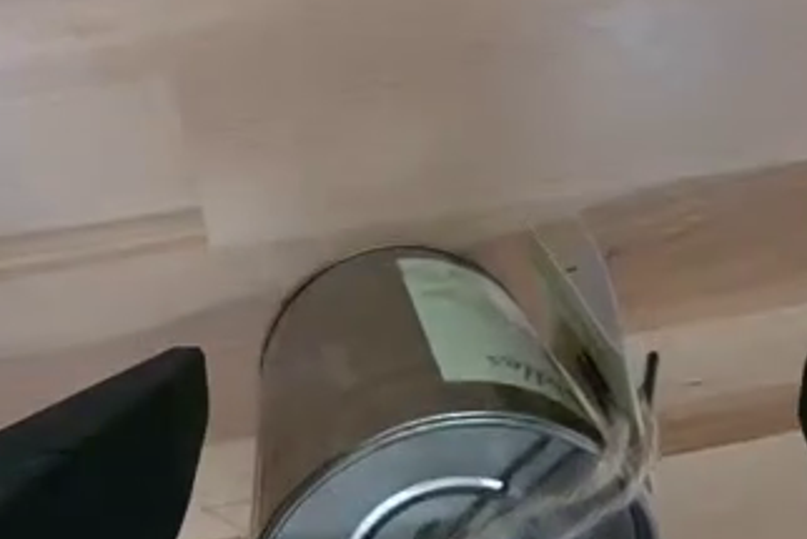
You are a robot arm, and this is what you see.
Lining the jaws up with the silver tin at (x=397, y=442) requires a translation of 2 cm to the left and 2 cm down.
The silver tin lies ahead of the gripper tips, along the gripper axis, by 2 cm.
